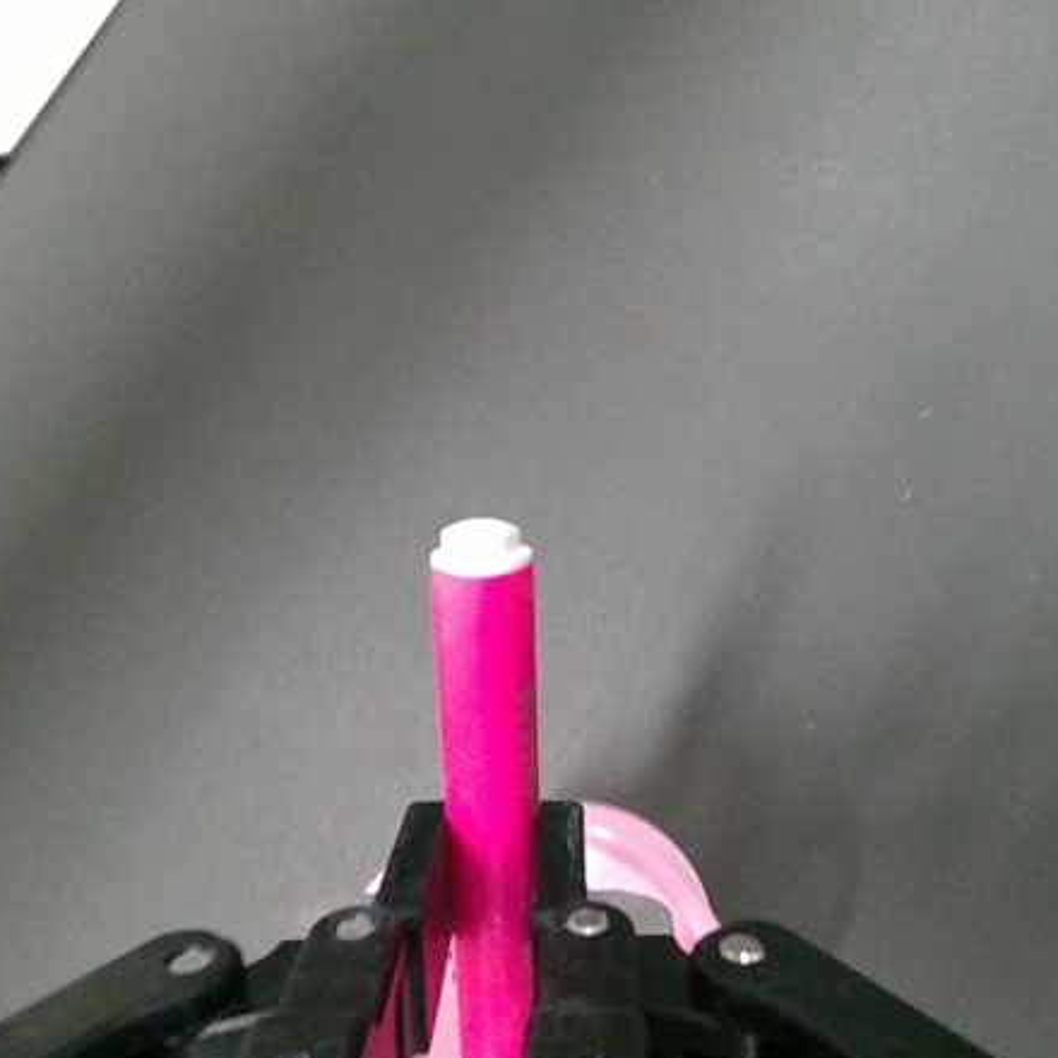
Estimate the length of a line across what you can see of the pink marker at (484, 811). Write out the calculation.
Physical size ≈ 1.4 cm
Edges: (445, 812), (534, 810)
Size in pixels = sqrt((534 - 445)^2 + (812 - 810)^2) = 89 px
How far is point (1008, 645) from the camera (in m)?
0.278
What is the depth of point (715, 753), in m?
0.282
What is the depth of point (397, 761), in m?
0.293
